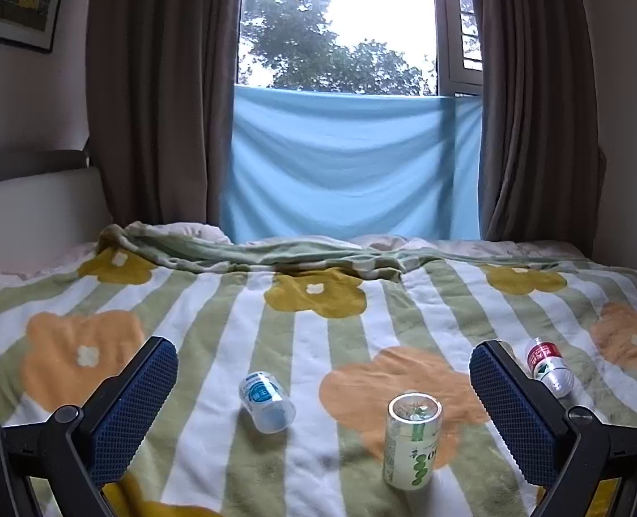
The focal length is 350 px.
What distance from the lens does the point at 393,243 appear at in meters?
1.136

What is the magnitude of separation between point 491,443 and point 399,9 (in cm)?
152.6

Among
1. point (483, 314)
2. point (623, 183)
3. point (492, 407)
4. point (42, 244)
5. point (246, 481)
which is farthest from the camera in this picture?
point (623, 183)

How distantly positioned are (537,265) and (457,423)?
29.19 inches

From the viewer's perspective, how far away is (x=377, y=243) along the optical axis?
1.149m

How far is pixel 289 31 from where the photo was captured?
1217 mm

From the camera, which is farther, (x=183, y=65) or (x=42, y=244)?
(x=183, y=65)

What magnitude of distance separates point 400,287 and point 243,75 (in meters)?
1.037

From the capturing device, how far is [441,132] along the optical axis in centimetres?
134.8

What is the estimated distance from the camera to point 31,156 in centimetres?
81.2

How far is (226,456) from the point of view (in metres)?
0.389

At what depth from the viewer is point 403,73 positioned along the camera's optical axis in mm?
1279

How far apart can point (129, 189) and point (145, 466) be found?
3.787 feet

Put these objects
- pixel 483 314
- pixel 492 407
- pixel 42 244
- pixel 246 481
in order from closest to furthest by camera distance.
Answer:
pixel 492 407, pixel 246 481, pixel 483 314, pixel 42 244

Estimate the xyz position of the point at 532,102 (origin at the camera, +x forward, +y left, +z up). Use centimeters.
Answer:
(109.9, -84.4, 61.0)

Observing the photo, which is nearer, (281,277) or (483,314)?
(483,314)

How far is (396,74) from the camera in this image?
1281 mm

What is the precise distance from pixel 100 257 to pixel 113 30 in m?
0.968

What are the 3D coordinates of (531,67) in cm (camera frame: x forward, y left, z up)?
(101.0, -81.4, 72.6)

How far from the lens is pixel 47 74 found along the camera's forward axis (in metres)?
0.891

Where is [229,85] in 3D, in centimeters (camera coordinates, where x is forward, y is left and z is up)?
(117.9, 33.9, 64.7)

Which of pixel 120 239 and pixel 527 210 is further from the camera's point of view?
pixel 527 210

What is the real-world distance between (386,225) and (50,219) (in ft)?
4.139
